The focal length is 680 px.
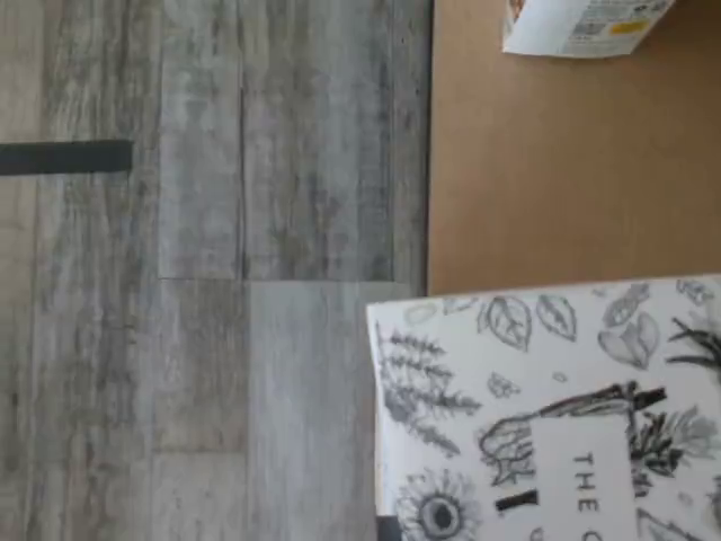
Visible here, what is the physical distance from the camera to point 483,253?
0.310 m

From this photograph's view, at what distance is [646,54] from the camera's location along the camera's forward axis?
310 millimetres

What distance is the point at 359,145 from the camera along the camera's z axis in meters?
0.389

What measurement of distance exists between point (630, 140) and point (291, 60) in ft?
0.638

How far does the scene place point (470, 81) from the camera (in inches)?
12.36

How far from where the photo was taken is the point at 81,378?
15.26 inches

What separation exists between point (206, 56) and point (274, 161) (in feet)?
0.239

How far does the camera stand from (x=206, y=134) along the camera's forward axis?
1.287 ft

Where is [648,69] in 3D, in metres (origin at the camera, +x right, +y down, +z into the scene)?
(0.126, -0.097, 0.310)

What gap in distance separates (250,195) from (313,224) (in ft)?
0.131

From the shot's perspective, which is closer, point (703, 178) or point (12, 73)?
point (703, 178)

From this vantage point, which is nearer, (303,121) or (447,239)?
(447,239)

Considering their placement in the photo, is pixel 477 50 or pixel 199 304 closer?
pixel 477 50

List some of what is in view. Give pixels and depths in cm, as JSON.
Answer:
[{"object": "brown board", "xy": [541, 170], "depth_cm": 31.0}]

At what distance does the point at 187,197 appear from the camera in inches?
15.38

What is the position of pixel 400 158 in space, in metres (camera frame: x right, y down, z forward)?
(0.017, -0.071, 0.388)

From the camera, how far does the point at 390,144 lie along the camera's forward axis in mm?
389

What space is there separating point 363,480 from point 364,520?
0.021 m
